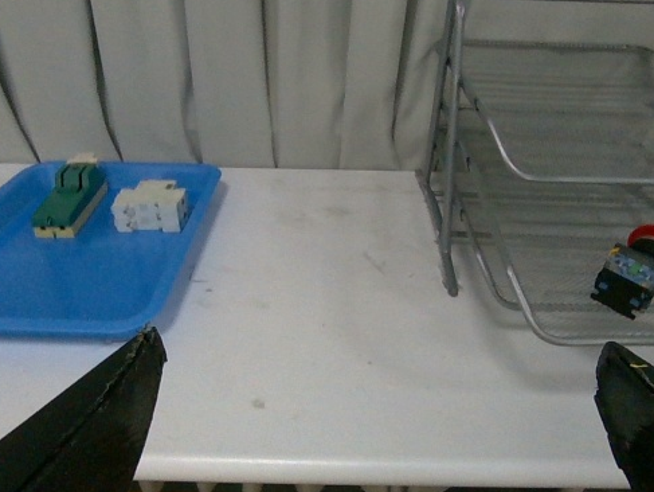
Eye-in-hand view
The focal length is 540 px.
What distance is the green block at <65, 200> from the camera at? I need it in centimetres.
approx. 62.7 cm
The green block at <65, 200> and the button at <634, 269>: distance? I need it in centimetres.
approx. 58.7 cm
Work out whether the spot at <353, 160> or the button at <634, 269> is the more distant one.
the spot at <353, 160>
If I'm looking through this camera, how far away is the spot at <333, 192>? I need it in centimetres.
approx. 72.2 cm
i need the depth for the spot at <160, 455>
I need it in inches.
approx. 15.0 in
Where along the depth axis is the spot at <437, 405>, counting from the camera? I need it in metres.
approx. 0.426 m
